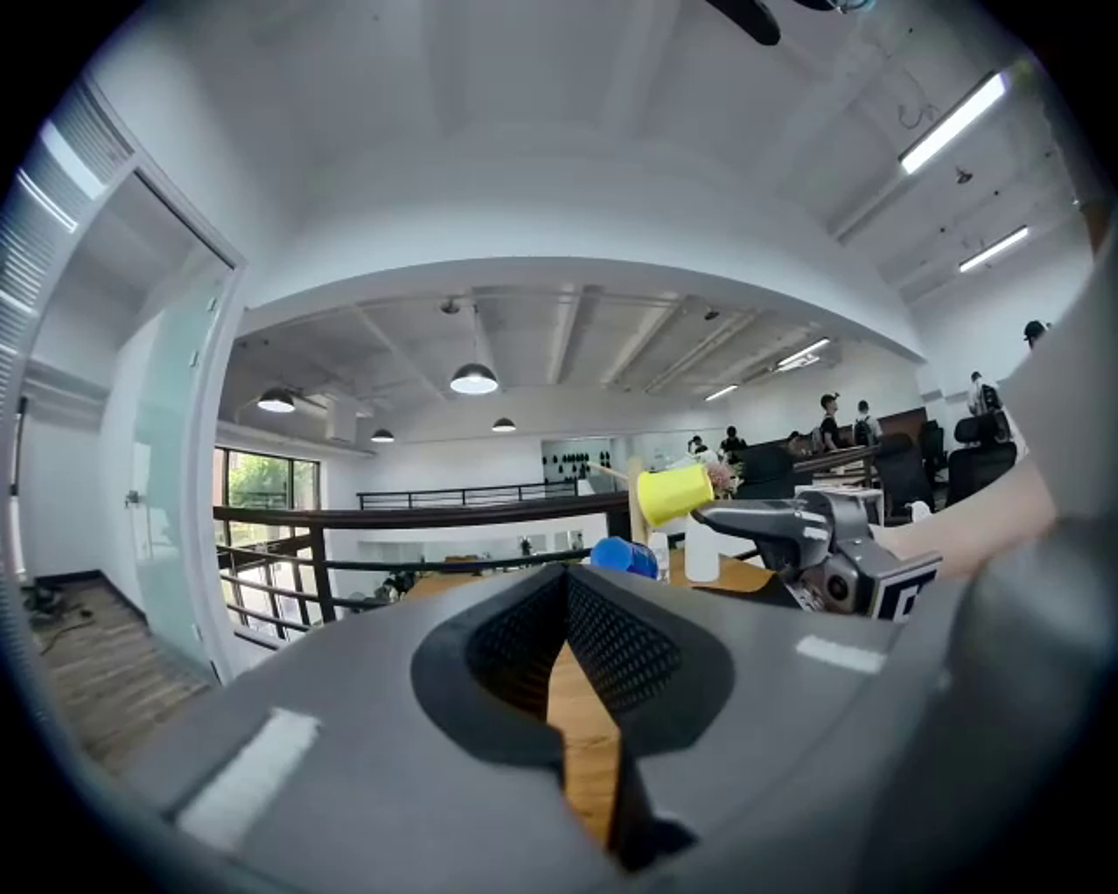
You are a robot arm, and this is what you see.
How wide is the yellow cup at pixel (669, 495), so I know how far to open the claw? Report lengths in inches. 2.2 in
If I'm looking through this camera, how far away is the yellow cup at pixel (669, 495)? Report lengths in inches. 11.3 in
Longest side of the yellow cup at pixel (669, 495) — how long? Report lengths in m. 0.082 m
